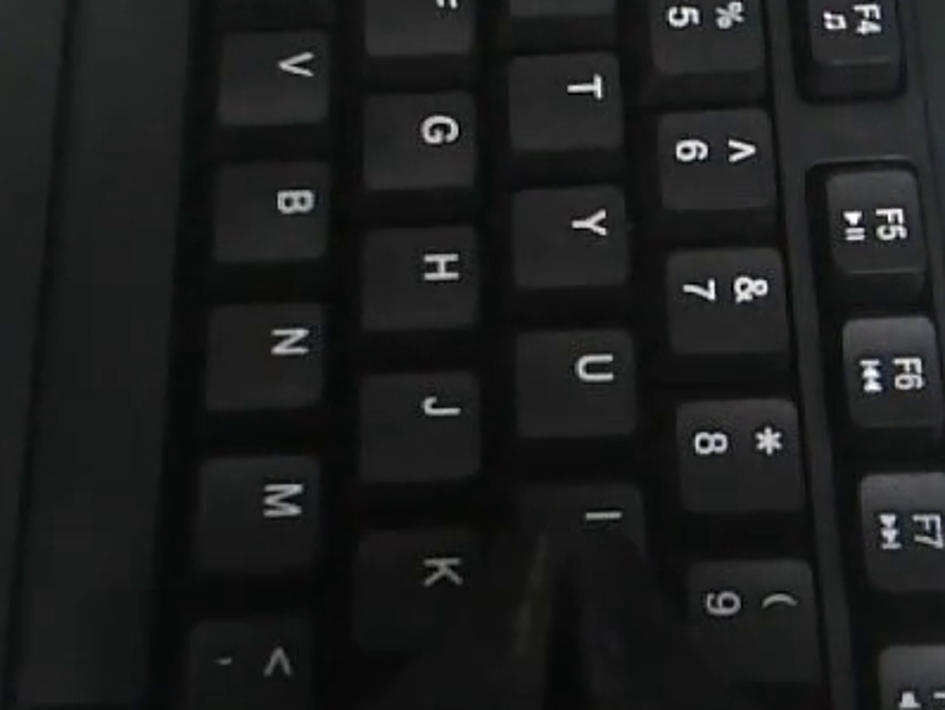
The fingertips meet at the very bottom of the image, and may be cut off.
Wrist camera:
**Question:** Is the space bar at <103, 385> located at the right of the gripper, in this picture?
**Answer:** No.

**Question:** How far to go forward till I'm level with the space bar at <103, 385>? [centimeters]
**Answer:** 3.4

